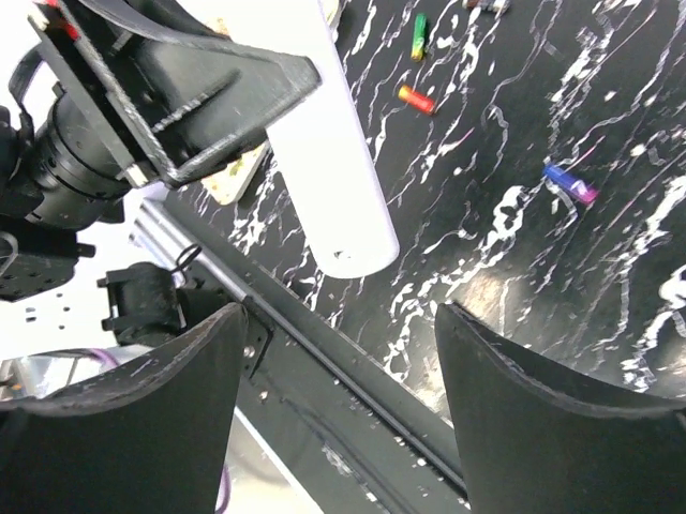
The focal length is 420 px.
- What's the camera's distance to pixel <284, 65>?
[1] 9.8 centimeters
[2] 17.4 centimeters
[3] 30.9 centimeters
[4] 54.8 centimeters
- 2
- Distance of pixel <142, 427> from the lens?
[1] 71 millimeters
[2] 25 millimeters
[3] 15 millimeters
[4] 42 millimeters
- 1
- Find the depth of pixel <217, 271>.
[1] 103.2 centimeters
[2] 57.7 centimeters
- 2
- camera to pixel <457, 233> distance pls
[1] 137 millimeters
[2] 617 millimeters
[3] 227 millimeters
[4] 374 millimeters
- 4
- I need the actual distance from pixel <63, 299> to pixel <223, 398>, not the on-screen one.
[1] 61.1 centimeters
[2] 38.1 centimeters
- 2
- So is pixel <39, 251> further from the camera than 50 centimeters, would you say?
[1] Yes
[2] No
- 2
